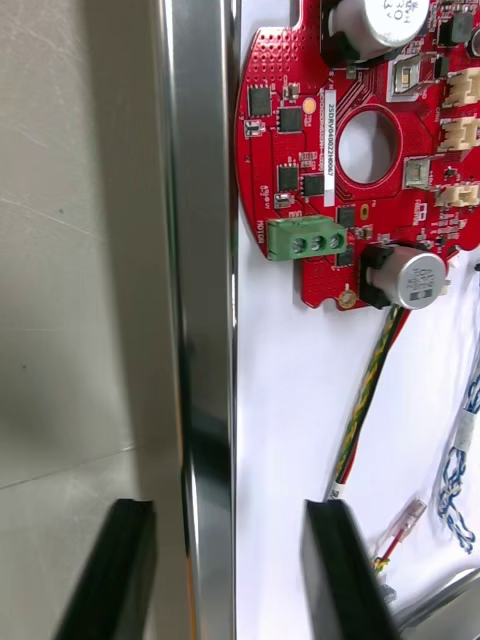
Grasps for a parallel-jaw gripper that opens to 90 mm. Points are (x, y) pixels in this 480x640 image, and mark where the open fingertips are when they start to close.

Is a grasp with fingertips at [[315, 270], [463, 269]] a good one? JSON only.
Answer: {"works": true}

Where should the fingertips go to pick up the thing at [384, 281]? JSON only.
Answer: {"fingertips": [[374, 341], [417, 207]]}

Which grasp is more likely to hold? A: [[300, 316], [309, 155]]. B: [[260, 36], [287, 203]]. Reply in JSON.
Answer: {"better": "A", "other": "misses"}

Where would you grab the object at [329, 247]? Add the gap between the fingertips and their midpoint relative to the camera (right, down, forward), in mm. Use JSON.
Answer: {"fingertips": [[304, 177], [306, 296]], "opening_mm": 31, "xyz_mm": [19, -21, 102]}

